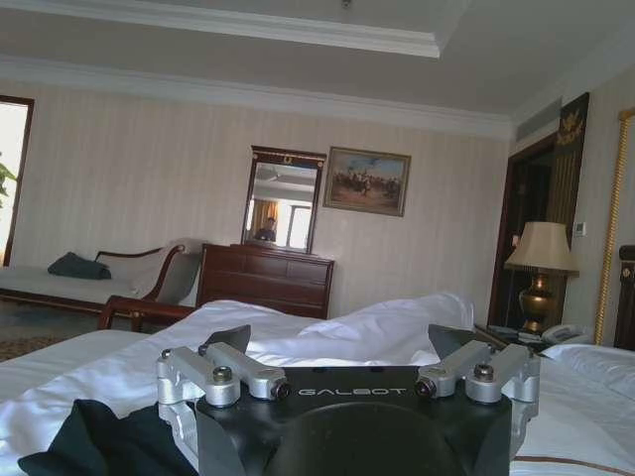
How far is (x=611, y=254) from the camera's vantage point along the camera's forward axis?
86.21 inches

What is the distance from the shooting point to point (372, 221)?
3820mm

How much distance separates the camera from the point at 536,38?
2520 millimetres

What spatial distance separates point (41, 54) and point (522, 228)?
15.790ft

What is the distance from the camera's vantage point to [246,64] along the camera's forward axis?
3406 mm

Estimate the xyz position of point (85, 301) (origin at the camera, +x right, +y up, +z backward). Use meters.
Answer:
(-1.880, -0.485, -3.144)

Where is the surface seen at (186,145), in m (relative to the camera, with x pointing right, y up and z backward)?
(-1.317, 0.964, -3.886)

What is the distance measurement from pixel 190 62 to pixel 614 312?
367.9 cm

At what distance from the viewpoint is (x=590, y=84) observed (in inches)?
103.29

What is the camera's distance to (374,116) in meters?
3.842

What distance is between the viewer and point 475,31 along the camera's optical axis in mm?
2525

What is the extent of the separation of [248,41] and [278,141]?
40.87 inches

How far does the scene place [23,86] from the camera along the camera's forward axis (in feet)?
12.902

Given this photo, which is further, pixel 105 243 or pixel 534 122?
pixel 105 243

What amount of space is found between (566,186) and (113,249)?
13.012ft

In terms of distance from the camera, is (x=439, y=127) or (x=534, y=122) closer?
(x=534, y=122)

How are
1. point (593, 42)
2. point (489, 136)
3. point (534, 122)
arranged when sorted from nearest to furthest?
point (593, 42), point (534, 122), point (489, 136)

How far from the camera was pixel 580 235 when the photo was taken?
2.497 metres

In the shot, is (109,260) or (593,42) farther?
(109,260)

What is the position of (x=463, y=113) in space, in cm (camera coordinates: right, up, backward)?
(142.2, 125.8, -381.3)

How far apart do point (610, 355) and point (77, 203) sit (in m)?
4.364

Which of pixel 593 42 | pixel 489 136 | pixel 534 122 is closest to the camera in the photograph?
pixel 593 42

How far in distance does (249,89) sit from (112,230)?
195.3cm
